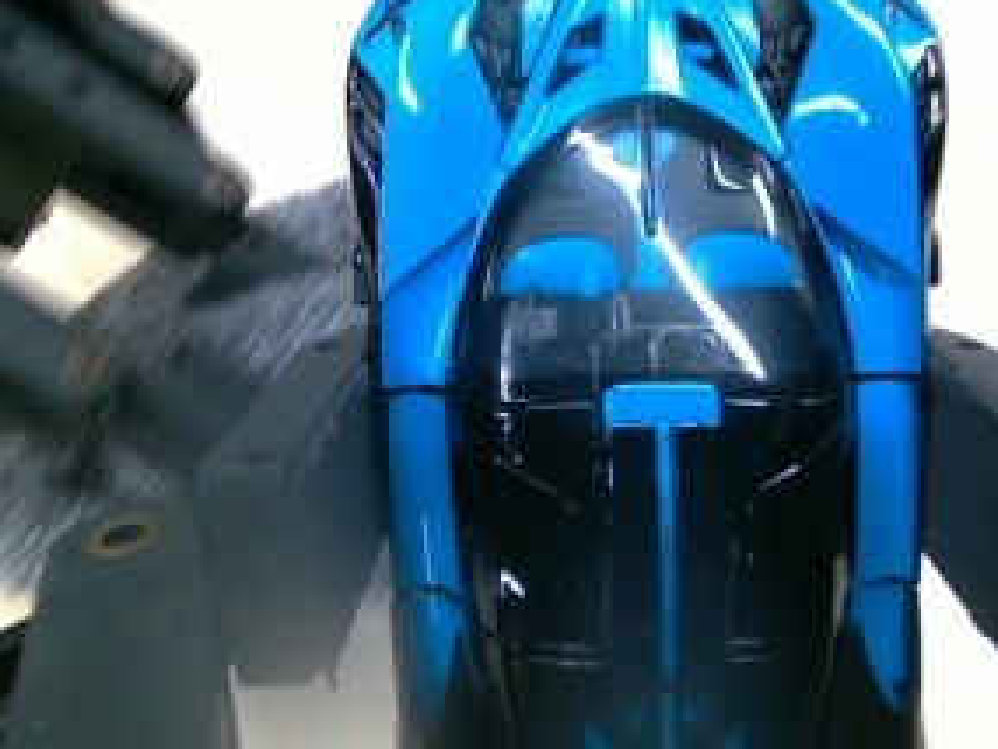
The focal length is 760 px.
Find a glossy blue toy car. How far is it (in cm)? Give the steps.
Position in the image: (649, 92)
Edges: (376, 329), (926, 329)
Size in the image = 926 − 376 = 550 px
Real size ≈ 5.5 cm
Depth = focal length × real size ÷ size in the image = 760 × 5.5 ÷ 550 = 7.6 cm
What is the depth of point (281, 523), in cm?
6.2
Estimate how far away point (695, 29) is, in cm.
7.6
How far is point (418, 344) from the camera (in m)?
0.07
